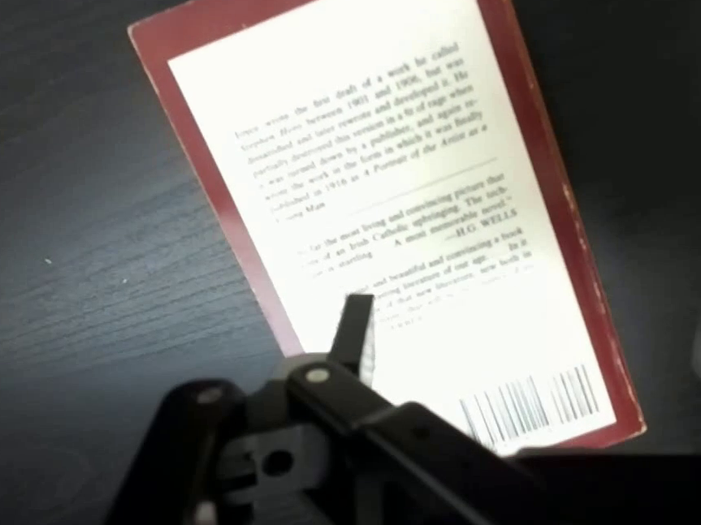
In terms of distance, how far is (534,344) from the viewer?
21.2 centimetres

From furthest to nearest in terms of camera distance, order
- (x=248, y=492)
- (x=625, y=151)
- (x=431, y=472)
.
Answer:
(x=625, y=151)
(x=248, y=492)
(x=431, y=472)

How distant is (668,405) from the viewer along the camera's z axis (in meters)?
0.212

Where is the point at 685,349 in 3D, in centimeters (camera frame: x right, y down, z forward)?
(12.1, 3.2, 20.4)

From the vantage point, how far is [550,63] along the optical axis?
18.3 cm

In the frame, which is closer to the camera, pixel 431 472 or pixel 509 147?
pixel 431 472

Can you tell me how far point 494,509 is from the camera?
7.2 cm

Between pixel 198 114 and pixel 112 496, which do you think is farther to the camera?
pixel 112 496

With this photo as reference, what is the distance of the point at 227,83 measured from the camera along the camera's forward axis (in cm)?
20.1

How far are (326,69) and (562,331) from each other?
12.2 cm

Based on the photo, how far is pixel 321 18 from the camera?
0.623ft

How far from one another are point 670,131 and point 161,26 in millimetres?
168

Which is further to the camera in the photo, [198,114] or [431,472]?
[198,114]

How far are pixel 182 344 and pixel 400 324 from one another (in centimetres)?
8.3

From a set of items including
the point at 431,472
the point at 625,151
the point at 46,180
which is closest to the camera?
the point at 431,472

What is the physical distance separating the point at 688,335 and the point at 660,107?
0.082 m

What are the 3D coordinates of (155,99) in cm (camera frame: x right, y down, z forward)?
(-6.4, -5.4, 20.7)

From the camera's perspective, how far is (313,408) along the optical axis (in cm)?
10.8

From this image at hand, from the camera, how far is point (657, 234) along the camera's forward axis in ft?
0.636

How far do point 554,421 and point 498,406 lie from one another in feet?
0.071

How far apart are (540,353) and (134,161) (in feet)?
0.519

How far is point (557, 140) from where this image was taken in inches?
7.47

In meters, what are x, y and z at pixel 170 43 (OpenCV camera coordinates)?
(-0.057, -0.071, 0.199)
